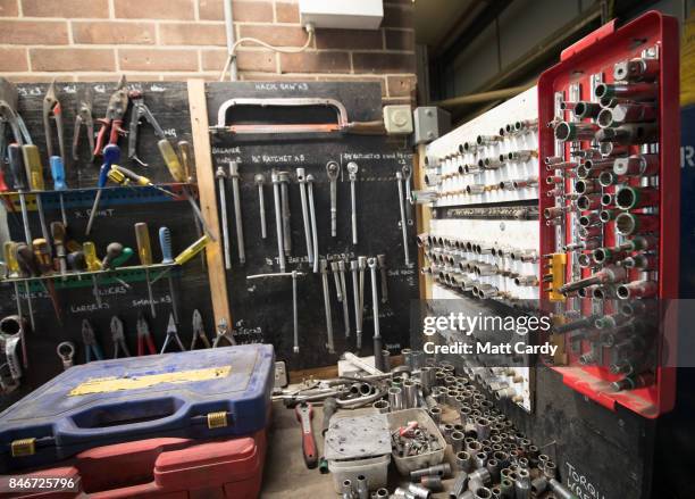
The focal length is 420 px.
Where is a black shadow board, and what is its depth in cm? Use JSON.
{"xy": [373, 223], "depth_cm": 107.4}
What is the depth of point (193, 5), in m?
1.008
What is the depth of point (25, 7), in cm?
94.2
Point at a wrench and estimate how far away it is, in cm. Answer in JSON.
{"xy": [376, 317], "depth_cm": 106.8}
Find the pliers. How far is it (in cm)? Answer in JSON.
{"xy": [57, 117], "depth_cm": 91.2}
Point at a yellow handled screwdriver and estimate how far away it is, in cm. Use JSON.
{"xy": [145, 257], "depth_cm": 93.5}
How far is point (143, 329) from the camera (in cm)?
97.7
